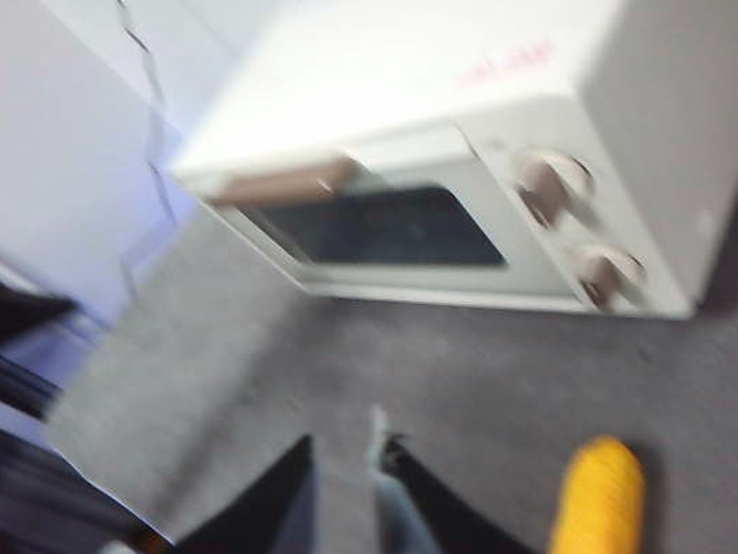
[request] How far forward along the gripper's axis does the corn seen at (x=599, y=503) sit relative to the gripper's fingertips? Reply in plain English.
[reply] To be level with the corn seen at (x=599, y=503), the gripper must still advance 15.4 centimeters.
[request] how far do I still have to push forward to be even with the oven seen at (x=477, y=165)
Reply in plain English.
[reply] Along the tool axis, the oven seen at (x=477, y=165) sits beyond the tool tip by 20.8 centimeters.
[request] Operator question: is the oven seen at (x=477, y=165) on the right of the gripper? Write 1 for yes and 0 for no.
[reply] 1
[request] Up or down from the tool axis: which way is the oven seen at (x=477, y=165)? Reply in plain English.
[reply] For pointing at the oven seen at (x=477, y=165), the required vertical shift in the tool frame is up.
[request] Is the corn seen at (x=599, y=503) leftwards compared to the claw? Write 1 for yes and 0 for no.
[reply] 0
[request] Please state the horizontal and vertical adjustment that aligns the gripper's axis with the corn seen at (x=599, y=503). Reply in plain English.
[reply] The sideways and vertical offset from the gripper's axis to the corn seen at (x=599, y=503) is 13.0 centimeters right and 12.9 centimeters down.
